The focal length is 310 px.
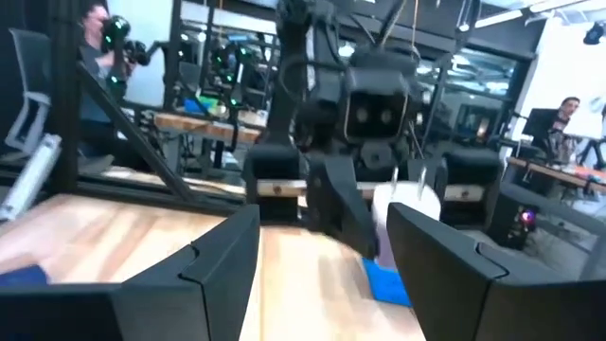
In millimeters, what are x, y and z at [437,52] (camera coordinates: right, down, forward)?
(2013, -1702, 4508)

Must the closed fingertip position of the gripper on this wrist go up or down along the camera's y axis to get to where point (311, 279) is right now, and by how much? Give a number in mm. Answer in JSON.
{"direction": "down", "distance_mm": 148}

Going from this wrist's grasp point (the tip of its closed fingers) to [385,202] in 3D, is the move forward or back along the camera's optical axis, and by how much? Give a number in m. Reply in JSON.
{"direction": "forward", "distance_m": 0.043}

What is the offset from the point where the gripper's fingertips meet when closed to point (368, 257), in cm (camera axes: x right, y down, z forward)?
(2.4, 2.7, 4.9)

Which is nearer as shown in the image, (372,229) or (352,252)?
(372,229)

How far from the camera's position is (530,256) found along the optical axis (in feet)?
9.56

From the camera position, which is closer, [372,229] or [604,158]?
[372,229]

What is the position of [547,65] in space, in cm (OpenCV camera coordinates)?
(388.3, -160.9, 479.2)

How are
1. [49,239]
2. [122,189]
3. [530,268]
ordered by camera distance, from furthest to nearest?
[122,189] > [49,239] > [530,268]

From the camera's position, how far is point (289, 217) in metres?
0.24

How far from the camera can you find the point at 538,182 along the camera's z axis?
10.804 ft

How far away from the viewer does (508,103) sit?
5044 millimetres

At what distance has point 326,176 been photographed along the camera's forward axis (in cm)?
20.1

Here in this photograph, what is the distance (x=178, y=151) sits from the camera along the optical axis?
1.58 metres

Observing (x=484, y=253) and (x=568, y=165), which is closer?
(x=484, y=253)

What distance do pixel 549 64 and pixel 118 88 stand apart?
5913mm

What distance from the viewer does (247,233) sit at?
8.8cm

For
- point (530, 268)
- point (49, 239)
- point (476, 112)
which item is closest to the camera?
point (530, 268)

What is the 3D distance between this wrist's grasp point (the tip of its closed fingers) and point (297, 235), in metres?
0.49

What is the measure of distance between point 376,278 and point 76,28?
613mm

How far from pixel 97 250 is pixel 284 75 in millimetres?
379

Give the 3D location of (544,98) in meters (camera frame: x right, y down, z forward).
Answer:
(3.747, -1.062, 4.680)

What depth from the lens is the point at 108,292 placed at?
3.5 centimetres

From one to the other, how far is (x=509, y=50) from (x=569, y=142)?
259.8 centimetres

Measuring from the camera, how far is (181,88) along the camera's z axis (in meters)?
1.81

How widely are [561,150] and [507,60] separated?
252.5cm

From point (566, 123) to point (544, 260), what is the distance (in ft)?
4.62
